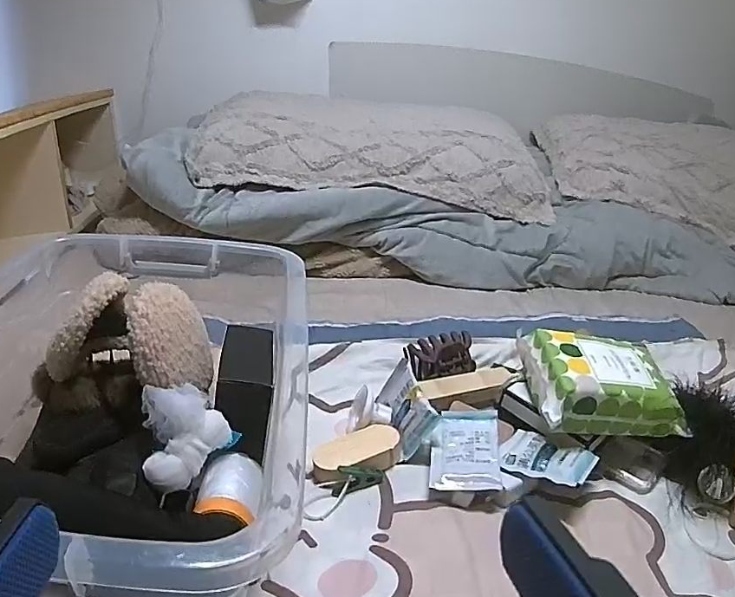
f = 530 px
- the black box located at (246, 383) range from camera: 390 mm
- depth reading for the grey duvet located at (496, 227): 933 mm
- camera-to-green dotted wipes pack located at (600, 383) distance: 469 mm
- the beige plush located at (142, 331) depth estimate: 366 mm
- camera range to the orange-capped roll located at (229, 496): 318 mm
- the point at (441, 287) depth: 923 mm
